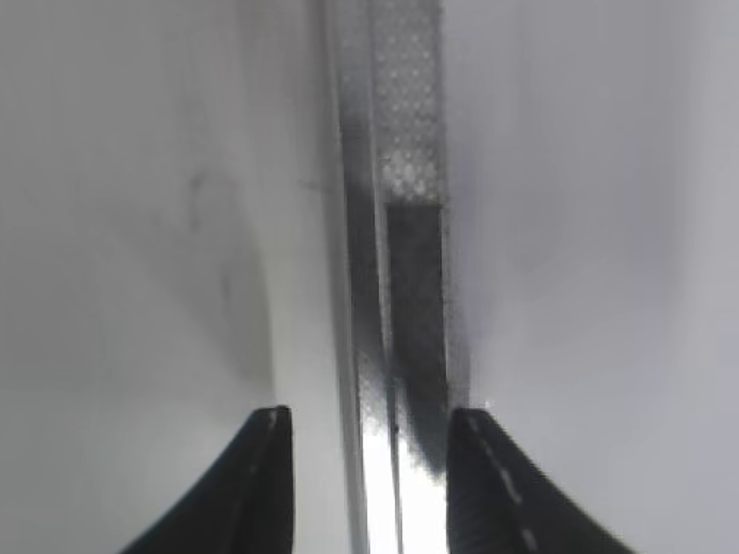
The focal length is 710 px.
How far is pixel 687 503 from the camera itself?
5.55 inches

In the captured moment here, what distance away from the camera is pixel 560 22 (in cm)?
11.0

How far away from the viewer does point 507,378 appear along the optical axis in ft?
0.423

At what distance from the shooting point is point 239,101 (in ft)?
0.361

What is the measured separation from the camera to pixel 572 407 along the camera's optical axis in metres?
0.132

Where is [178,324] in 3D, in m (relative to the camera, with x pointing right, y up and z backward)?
(-0.032, -0.008, -0.121)

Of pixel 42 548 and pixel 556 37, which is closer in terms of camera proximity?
pixel 556 37

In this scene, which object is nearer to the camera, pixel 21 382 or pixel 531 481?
pixel 531 481

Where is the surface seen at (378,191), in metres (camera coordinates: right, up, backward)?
(0.001, 0.014, -0.116)

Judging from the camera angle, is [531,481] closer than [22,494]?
Yes

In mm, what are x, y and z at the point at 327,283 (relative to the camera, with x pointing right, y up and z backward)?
(-7, -1, -121)

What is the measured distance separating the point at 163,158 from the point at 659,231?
3.24 inches

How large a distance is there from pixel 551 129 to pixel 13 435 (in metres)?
0.105

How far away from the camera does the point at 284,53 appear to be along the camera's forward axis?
10.8 cm

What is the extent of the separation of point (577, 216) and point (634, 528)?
6.5 centimetres

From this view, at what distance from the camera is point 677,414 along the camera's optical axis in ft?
0.441

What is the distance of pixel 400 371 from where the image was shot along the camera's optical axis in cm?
12.6

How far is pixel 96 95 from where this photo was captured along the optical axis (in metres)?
0.108

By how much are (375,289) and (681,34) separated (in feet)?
0.202

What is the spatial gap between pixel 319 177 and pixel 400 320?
0.093ft

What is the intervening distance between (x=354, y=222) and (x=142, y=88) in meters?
0.039
